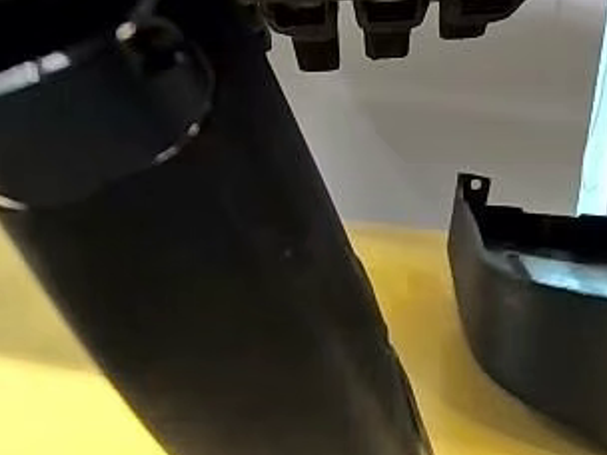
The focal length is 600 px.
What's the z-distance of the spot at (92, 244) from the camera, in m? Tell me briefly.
Measured from the camera, the spot at (92, 244) is 0.062 meters away.

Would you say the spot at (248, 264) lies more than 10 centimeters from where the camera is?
No.

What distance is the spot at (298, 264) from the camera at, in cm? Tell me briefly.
From the lens, the spot at (298, 264) is about 7.0 centimeters away.

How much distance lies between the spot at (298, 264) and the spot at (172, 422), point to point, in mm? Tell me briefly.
As the crow flies, the spot at (298, 264) to the spot at (172, 422) is 25 millimeters.

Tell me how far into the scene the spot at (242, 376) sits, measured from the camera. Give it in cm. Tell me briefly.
The z-distance from the camera to the spot at (242, 376) is 7.2 centimeters.

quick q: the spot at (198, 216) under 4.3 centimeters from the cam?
No.

